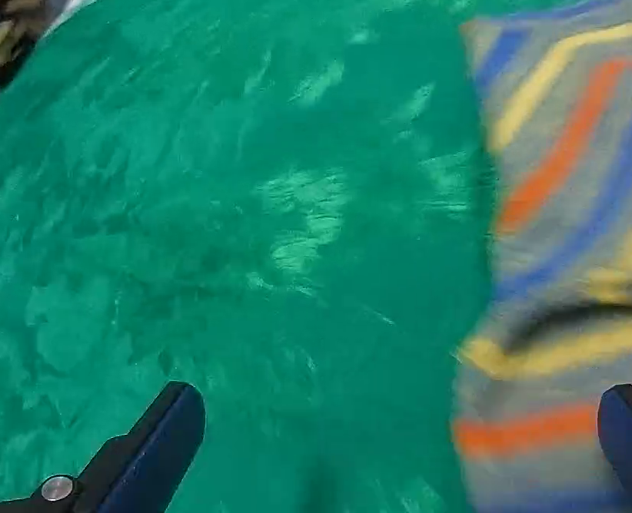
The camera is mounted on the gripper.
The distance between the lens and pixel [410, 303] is 17.7 cm.
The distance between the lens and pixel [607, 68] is 19.1 cm.
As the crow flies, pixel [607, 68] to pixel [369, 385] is 19.0 cm.
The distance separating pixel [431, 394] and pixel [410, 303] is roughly 3.7 cm.
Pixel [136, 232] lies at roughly 28.8 cm from the camera.
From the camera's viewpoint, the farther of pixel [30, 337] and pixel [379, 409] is pixel [30, 337].
